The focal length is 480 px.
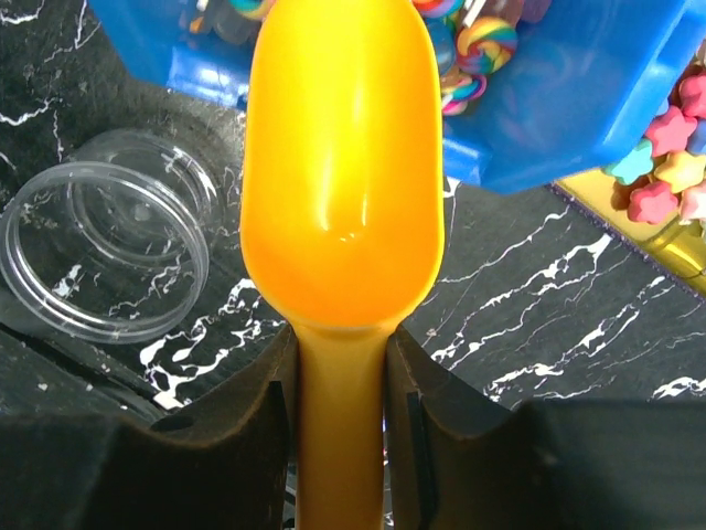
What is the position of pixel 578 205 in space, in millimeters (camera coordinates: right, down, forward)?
(125, -33, 264)

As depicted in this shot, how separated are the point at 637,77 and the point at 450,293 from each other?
0.180 metres

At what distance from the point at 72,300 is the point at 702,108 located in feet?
1.141

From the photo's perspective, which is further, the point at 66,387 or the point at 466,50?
the point at 66,387

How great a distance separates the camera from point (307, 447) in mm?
121

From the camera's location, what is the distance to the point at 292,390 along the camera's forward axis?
112 millimetres

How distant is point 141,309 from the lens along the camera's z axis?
0.286 m

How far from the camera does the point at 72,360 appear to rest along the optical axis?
0.311 metres

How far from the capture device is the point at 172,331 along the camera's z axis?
29.6cm

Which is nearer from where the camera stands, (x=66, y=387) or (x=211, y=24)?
(x=211, y=24)

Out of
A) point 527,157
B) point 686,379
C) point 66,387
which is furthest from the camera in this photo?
point 686,379

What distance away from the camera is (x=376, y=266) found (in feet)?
0.471

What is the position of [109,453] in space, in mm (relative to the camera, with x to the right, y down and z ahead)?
(-18, 14, 35)

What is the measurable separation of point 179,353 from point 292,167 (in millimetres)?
199

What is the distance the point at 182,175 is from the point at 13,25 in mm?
92

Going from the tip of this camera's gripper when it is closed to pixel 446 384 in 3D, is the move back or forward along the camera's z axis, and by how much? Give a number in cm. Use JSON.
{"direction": "back", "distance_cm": 5.7}

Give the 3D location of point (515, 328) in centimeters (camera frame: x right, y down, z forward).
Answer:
(10.5, 4.1, 31.0)

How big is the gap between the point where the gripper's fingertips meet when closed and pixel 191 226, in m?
0.092

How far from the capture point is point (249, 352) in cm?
30.6

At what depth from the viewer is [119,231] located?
0.259 m

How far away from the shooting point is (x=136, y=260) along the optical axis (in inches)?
10.58

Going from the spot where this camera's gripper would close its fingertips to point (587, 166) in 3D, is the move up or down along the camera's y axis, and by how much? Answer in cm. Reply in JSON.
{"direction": "up", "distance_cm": 4.9}

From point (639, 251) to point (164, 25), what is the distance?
0.883 feet

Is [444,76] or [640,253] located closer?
[444,76]

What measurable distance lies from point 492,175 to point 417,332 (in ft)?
0.482

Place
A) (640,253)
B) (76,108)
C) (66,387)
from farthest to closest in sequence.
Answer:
(66,387) → (640,253) → (76,108)

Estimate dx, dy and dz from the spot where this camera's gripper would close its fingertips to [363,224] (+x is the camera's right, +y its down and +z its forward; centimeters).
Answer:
(0.6, -3.3, 0.5)
